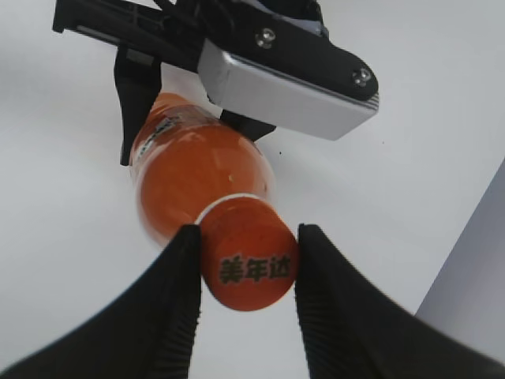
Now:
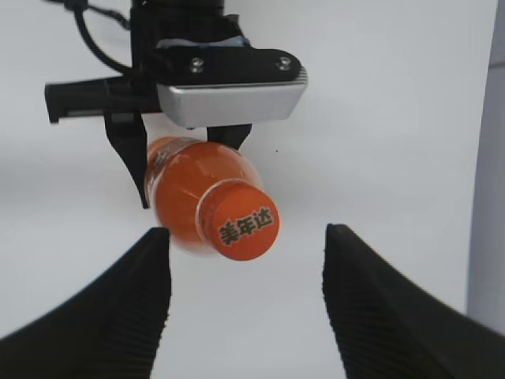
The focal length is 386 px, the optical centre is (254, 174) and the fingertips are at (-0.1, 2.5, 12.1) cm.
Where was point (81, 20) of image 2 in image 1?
out of view
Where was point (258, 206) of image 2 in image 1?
[281, 251]
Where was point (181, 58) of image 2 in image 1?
[247, 22]
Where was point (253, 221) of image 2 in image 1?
[268, 267]
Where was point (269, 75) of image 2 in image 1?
[340, 84]
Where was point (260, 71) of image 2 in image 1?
[332, 75]
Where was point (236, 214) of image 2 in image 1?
[252, 250]
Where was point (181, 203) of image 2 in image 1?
[180, 194]
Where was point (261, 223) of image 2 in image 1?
[276, 272]
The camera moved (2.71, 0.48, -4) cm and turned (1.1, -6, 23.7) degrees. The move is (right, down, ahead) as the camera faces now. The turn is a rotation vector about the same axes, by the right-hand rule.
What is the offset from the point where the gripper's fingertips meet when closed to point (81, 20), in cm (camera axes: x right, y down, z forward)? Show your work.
Same point in image 1: out of view, so can't triangulate
Depth by eye ~ 24.3 cm
Right of the camera ~ -10.7 cm
Down from the camera ~ -9.6 cm
From the fingertips = (right, down, depth) - fingertips = (-10.7, -9.6, 24.3) - (-0.1, 2.5, 12.1) = (-10.6, -12.1, 12.2) cm
Between the fingers? no
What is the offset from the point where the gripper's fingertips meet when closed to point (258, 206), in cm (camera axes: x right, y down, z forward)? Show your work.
Same point in image 1: (281, 251)
Lens distortion: small
Without the rotation = (281, 251) rotated by (-1.1, 6, -23.7) degrees = (352, 234)
Disparity in x = 352 - 258 = 94 px
Pixels from centre = 352 - 254 = 98 px
Depth = (focal length * move right - pixels from centre * move ahead) / disparity = (386 * 2.71 - 98 * (-4)) / 94 = (1046.06 - (-392)) / 94 = 1438.06 / 94 = 15.3 cm
Right of the camera = (x - centre x) * depth / focal length = (258 - 254) * 15.3 / 386 = 0.2 cm
Down from the camera = (y - centre y) * depth / focal length = (206 - 174) * 15.3 / 386 = 1.3 cm
From the fingertips = (right, down, depth) - fingertips = (0.2, 1.3, 15.3) - (-0.1, 2.5, 12.1) = (0.3, -1.2, 3.2) cm
Between the fingers? no
